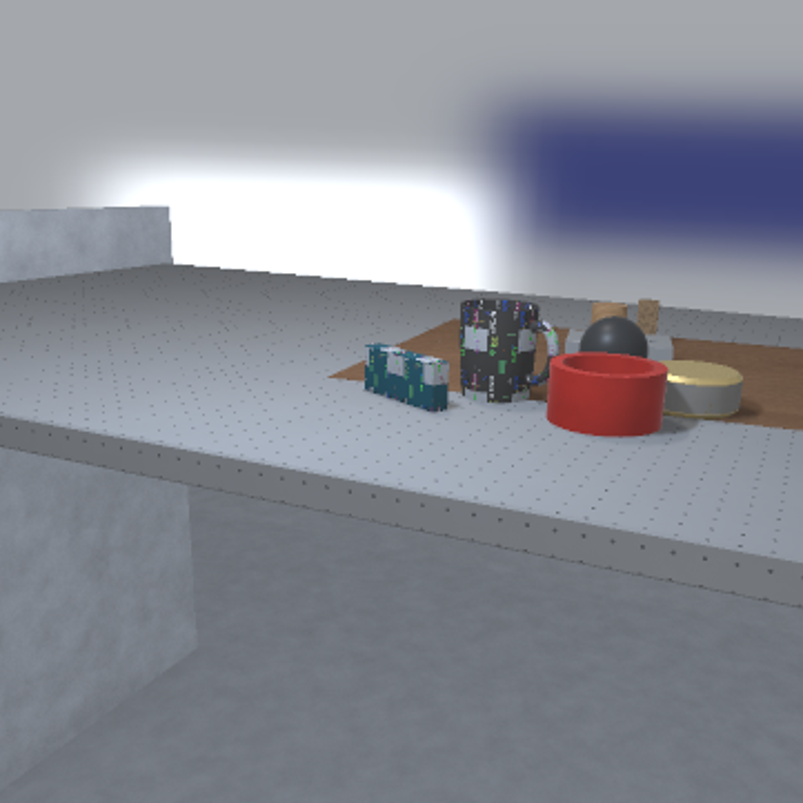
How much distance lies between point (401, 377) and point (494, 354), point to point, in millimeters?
84

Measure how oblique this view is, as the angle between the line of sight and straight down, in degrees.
75

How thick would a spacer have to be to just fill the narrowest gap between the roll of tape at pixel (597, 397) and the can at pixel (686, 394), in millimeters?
11

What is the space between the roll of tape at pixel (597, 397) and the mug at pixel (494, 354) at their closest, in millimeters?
6

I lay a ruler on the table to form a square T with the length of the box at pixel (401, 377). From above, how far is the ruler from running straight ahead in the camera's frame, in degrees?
52

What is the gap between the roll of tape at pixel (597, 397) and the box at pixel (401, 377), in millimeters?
84

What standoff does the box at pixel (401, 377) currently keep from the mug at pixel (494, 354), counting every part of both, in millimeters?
38

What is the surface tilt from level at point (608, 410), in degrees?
90

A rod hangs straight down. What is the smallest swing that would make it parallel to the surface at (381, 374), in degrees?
0

